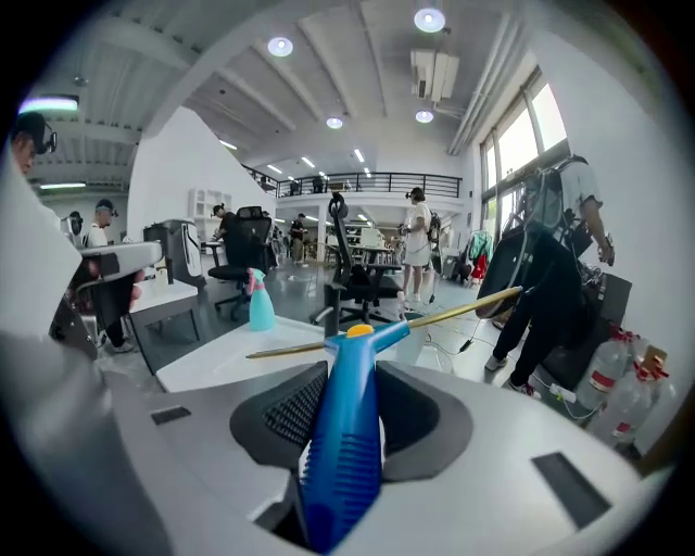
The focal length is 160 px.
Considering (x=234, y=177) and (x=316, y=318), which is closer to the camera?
(x=316, y=318)

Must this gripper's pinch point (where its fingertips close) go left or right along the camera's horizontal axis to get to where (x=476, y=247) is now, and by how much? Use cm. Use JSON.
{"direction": "right", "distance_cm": 320.8}

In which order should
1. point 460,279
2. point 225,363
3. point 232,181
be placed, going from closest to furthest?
point 225,363, point 232,181, point 460,279

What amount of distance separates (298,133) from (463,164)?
6.923 m

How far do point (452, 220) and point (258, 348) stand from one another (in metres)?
7.125

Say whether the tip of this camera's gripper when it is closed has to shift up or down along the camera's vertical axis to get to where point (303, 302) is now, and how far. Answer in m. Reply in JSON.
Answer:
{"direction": "down", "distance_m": 0.257}

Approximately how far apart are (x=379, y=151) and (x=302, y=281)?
230.85 inches

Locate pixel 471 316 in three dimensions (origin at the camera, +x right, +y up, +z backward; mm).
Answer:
(1822, -531, -2088)

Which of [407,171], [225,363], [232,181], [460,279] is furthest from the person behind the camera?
[407,171]

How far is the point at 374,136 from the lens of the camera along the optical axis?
17.059 ft

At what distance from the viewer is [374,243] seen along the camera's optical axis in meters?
2.275

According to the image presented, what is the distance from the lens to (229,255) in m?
1.776

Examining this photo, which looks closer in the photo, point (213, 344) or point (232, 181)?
point (213, 344)

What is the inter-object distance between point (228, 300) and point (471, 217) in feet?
20.363

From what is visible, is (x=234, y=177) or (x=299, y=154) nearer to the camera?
(x=234, y=177)

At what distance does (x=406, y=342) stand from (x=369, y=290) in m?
0.814

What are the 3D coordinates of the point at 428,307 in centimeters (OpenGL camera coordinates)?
(116.9, -40.0, -227.9)

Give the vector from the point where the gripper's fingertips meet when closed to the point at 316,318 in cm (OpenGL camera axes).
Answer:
(-7.1, -3.7, -27.4)

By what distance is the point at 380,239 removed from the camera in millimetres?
2252

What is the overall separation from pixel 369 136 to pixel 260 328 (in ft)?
25.089

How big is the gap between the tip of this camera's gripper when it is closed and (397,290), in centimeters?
114.6

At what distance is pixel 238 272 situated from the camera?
143.8 centimetres

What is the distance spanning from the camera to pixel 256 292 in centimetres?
47.0

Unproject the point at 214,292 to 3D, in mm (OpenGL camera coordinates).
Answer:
(-2023, -177, -2062)

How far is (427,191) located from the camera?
17.661 feet

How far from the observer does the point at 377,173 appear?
5.696 m

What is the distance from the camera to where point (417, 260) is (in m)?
2.146
